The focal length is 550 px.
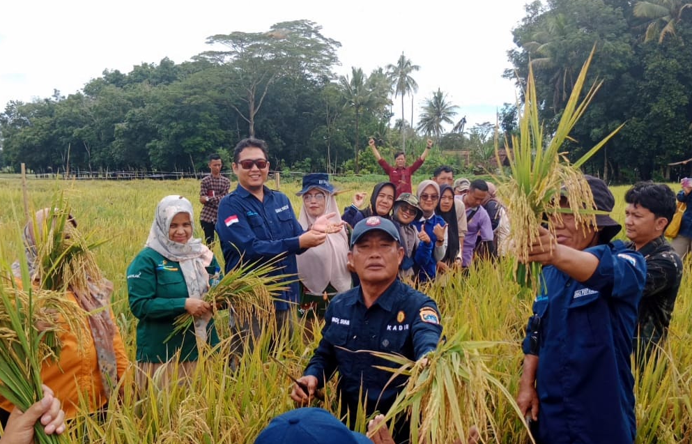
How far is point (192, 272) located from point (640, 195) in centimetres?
233

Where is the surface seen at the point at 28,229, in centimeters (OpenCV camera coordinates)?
(-114, 3, 200)

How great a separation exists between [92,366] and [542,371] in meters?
1.91

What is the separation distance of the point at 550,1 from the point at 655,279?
3782 centimetres

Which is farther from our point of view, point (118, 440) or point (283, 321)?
point (283, 321)

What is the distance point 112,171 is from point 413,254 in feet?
135

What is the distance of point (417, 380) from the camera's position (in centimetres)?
149

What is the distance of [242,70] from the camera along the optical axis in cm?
3994

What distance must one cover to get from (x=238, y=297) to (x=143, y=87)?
49326 mm

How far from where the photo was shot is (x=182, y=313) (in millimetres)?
2979

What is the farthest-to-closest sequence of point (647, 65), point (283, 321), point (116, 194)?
point (647, 65) > point (116, 194) > point (283, 321)

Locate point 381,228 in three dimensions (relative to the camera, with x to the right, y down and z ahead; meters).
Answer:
(0.14, 0.03, 2.16)

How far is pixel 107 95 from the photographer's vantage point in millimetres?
45696

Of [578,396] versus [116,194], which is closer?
[578,396]

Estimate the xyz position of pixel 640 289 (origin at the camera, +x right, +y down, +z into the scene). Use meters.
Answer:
(0.98, 0.22, 1.79)

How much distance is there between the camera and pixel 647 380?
253 centimetres

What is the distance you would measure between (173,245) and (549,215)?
6.87ft

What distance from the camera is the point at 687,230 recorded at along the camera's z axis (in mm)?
5814

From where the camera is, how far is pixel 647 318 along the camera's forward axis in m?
2.55

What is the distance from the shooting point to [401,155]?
25.4ft

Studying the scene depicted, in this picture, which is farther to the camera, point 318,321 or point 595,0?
point 595,0

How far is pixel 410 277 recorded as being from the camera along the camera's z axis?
15.7ft

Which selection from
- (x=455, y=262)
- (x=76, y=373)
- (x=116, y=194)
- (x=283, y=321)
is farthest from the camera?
(x=116, y=194)
